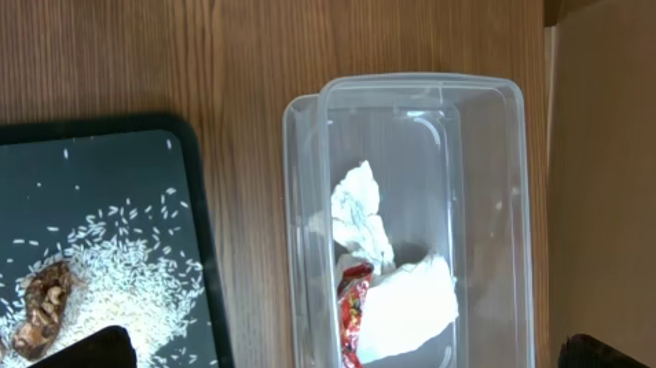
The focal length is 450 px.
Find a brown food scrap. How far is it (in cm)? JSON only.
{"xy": [50, 284], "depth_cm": 32.0}
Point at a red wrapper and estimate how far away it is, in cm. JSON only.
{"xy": [358, 275], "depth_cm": 37.9}
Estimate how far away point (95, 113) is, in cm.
34.5
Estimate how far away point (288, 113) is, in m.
0.403
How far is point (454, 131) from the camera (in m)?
0.468
